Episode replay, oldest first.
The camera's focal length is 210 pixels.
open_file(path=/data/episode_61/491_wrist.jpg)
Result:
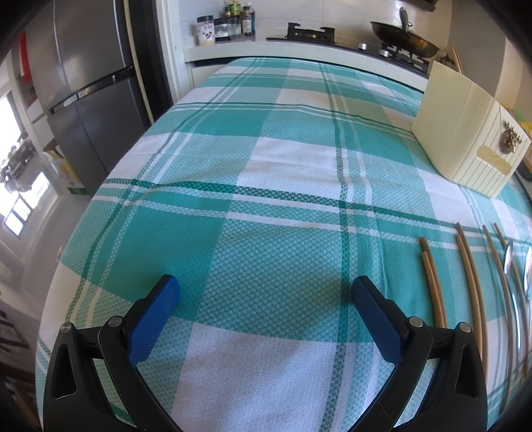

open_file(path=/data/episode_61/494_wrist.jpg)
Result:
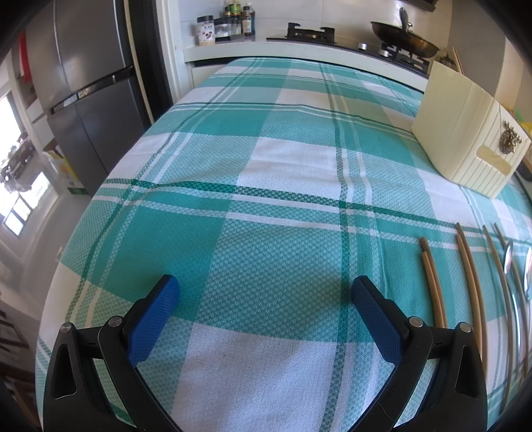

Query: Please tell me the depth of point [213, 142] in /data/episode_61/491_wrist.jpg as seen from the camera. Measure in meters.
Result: 0.190 meters
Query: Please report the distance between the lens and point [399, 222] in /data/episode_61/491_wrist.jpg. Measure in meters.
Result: 0.134 meters
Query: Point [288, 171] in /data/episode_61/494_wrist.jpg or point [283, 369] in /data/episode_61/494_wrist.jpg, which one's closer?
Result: Point [283, 369] in /data/episode_61/494_wrist.jpg
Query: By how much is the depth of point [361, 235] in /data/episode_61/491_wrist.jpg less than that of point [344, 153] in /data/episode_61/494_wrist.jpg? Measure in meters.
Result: 0.055 meters
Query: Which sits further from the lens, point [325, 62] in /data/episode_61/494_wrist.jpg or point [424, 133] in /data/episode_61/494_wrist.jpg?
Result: Point [325, 62] in /data/episode_61/494_wrist.jpg
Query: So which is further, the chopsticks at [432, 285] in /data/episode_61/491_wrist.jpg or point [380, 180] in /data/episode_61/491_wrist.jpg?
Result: Point [380, 180] in /data/episode_61/491_wrist.jpg
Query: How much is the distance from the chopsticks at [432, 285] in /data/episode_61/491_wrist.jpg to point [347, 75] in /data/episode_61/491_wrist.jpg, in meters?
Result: 0.499 meters
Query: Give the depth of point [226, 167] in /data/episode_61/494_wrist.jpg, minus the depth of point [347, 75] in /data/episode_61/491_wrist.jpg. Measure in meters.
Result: -0.218 meters
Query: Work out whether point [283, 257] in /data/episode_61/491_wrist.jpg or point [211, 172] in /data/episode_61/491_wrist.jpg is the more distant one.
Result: Point [211, 172] in /data/episode_61/491_wrist.jpg
